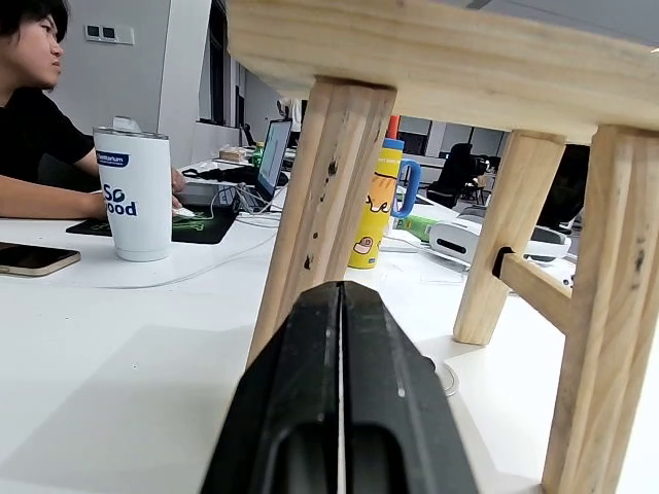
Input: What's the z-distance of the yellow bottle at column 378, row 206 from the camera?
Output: 0.497 meters.
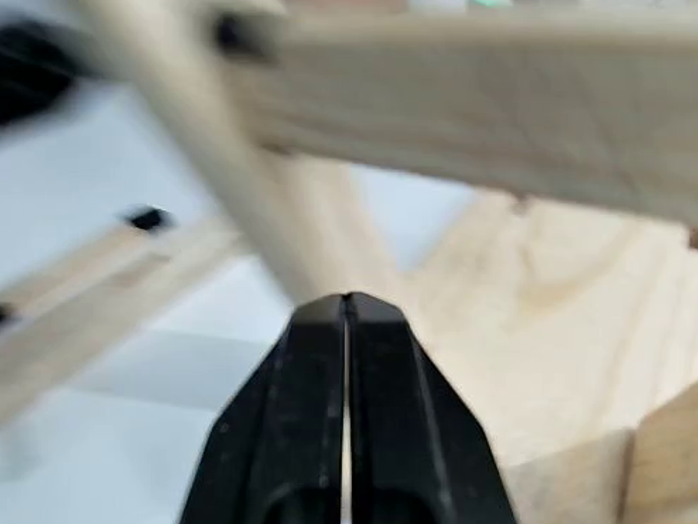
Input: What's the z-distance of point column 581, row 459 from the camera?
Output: 0.146 meters.
